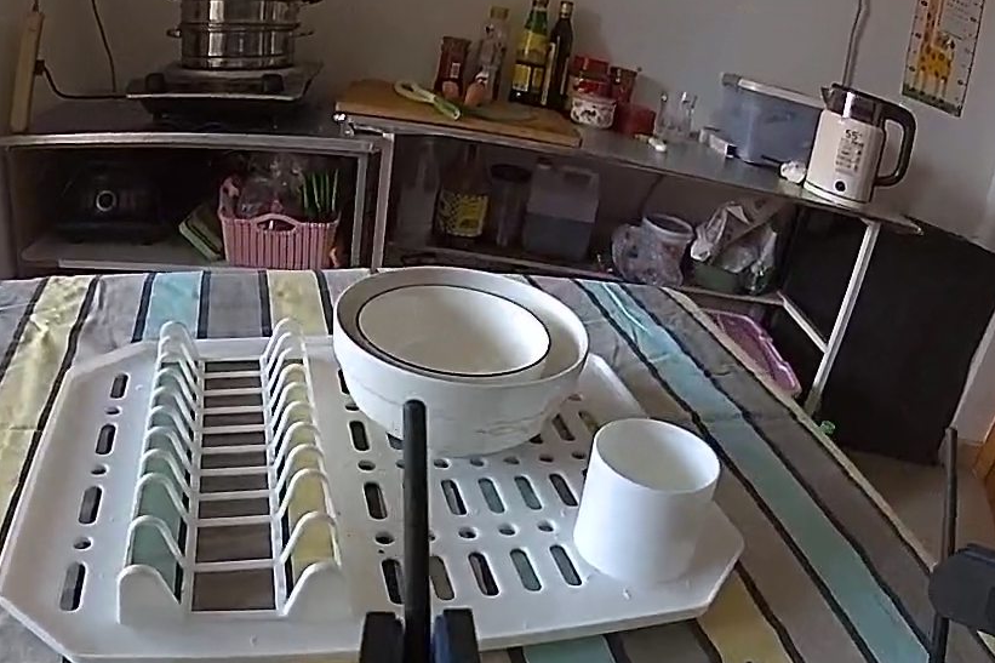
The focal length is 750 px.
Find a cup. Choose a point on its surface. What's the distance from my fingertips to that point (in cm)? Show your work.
Where the fingertips would meet: pixel (411, 634), depth ≈ 13.1 cm
Cup: pixel (650, 478), depth ≈ 37.3 cm
Ahead = object depth − fingertip depth = 37.3 − 13.1 = 24.2 cm
Right of the fingertips ≈ 12.3 cm
Down from the fingertips ≈ -1.5 cm
Distance = √(ahead² + right² + down²) = √(24.2² + 12.3² + (-1.5)²) = 27.2 cm
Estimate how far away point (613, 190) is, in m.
1.663
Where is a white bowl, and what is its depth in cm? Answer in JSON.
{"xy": [474, 412], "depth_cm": 39.6}
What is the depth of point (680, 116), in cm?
148.6
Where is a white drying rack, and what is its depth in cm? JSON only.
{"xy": [212, 501], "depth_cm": 39.7}
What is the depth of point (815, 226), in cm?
156.3
